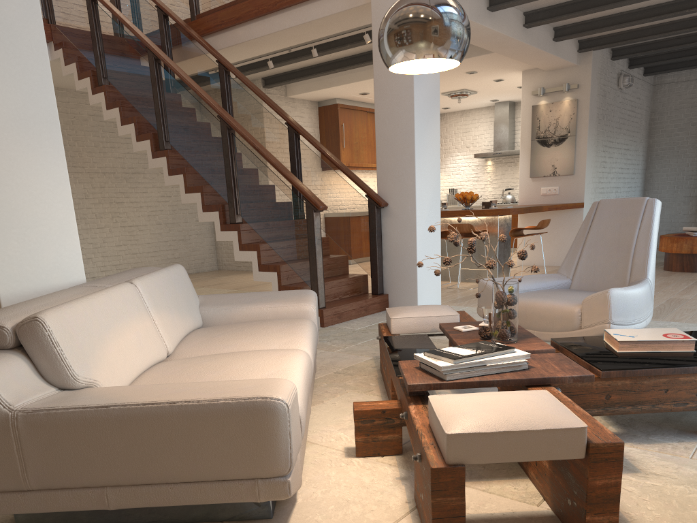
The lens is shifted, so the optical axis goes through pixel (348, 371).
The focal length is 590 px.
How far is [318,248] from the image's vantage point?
204 inches

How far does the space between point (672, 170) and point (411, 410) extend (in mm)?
10837

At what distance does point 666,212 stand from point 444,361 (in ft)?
34.7

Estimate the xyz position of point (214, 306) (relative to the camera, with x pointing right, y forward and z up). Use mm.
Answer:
(-810, 3592, 396)

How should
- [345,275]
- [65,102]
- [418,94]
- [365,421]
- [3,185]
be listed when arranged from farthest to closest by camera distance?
[65,102], [345,275], [418,94], [3,185], [365,421]

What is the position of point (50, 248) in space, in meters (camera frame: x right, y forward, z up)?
(-1.52, 3.04, 0.63)

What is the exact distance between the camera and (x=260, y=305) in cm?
358

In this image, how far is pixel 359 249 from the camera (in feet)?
19.8

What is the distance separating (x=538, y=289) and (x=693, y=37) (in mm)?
6523

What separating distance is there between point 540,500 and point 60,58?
750 centimetres

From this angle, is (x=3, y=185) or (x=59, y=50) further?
(x=59, y=50)

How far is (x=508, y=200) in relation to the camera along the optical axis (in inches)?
453

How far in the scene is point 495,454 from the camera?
1684 millimetres

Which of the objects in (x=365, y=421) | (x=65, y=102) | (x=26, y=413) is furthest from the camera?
(x=65, y=102)

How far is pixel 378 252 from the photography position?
5.86 meters

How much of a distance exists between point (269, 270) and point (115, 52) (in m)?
3.10

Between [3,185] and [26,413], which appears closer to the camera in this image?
[26,413]

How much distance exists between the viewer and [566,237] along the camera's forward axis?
8.84 m

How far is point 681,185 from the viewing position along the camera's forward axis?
1062 cm

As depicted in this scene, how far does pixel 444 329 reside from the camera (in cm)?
314

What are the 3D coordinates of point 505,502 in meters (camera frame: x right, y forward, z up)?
(0.56, 2.10, -0.46)

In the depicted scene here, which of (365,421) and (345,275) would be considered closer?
(365,421)

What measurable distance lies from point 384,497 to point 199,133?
4841 mm
